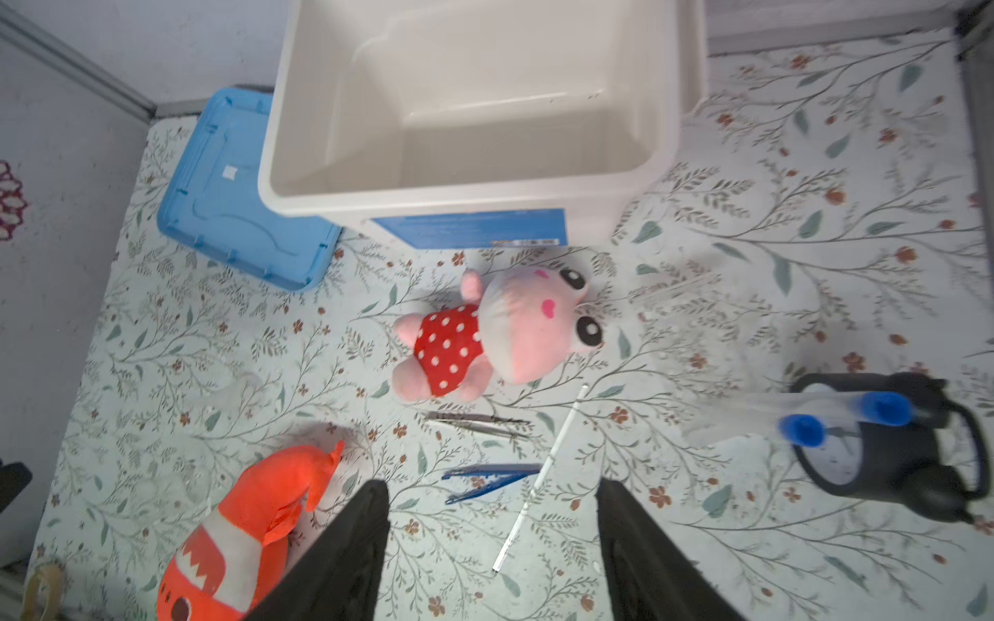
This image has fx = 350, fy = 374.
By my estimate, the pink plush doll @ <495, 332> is 0.317 m from the camera.
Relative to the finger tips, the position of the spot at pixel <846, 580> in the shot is lower.
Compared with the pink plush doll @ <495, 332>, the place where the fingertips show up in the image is lower.
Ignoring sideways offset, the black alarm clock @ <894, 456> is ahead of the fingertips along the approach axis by 0.097 m.
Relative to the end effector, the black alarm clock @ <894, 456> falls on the right.
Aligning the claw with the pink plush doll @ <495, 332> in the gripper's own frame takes 0.005 m right and 0.078 m down.
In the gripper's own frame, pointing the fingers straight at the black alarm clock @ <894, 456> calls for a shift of 0.267 m right and 0.101 m down.
